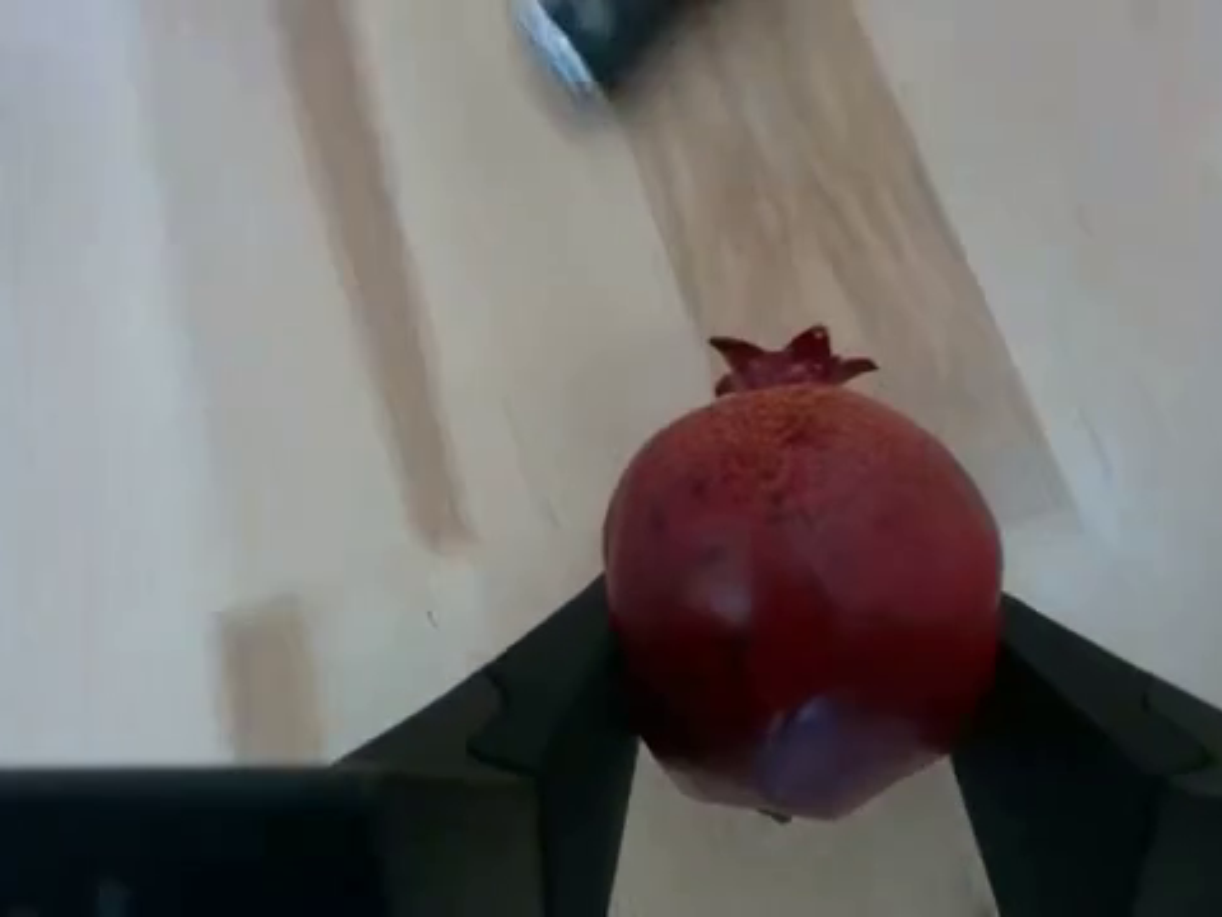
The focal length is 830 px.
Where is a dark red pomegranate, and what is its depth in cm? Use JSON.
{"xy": [803, 559], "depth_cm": 7.2}
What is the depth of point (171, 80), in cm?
15.0
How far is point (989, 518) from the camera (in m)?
0.08
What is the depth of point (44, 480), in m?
0.14
